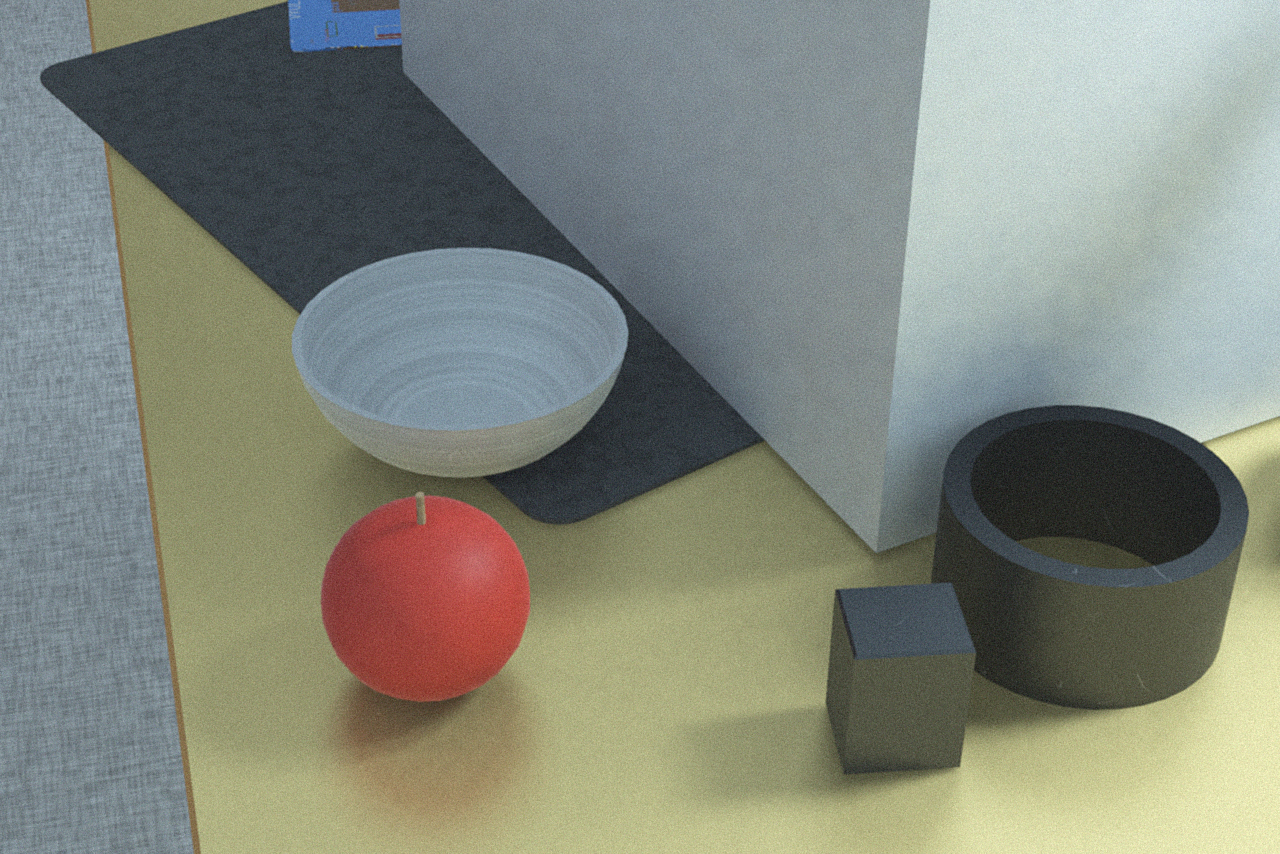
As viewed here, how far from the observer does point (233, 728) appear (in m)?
0.628

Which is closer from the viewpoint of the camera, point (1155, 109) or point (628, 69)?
point (1155, 109)

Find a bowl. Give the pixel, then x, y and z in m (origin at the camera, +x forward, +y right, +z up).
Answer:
(460, 358), at (0.773, -0.066, 0.025)

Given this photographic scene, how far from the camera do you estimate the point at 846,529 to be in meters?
0.709

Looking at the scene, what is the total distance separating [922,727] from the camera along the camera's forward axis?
0.606 m

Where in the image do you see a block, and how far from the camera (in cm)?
(899, 678), 59.4 cm

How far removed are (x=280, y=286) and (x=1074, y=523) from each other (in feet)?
1.059

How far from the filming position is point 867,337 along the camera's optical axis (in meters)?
0.663

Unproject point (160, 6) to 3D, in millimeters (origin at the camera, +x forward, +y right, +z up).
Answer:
(1044, -237, 208)

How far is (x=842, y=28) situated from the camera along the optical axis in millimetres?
628

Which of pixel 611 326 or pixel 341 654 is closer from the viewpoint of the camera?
pixel 341 654

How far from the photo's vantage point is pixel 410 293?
2.525ft

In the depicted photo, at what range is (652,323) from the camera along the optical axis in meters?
0.807

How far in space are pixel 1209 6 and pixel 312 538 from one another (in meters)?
0.331

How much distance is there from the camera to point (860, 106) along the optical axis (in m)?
0.631

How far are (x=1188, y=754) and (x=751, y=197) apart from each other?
0.229 metres

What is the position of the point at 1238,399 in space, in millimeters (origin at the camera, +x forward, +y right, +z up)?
(747, 211, 10)

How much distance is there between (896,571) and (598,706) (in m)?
0.117

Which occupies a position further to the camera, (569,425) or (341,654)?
(569,425)
